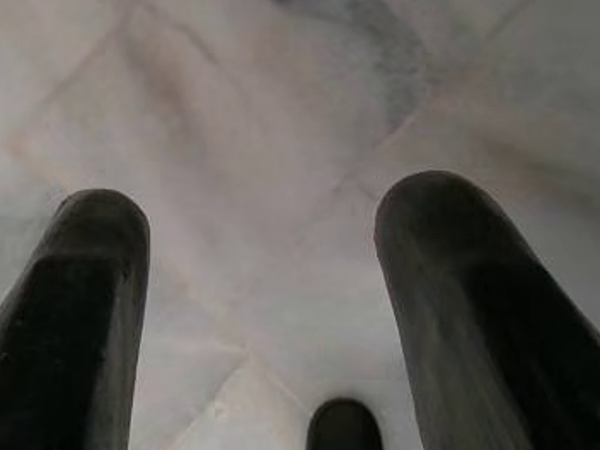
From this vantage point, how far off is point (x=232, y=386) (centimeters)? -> Along the camera's viewing axis, point (x=232, y=386) is 66.0 centimeters out.
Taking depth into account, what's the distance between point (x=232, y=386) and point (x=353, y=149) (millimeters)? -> The real-world distance between point (x=232, y=386) and point (x=353, y=149) is approximately 255 millimeters.
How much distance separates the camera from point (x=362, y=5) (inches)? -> The range from the camera to point (x=362, y=5) is 27.5 inches.
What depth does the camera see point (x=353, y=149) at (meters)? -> Relative to the camera, point (x=353, y=149) sits at a depth of 0.686 meters.
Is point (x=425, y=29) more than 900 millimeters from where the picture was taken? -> No
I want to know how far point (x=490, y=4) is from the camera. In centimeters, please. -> Looking through the camera, point (x=490, y=4) is about 70.8 centimeters away.
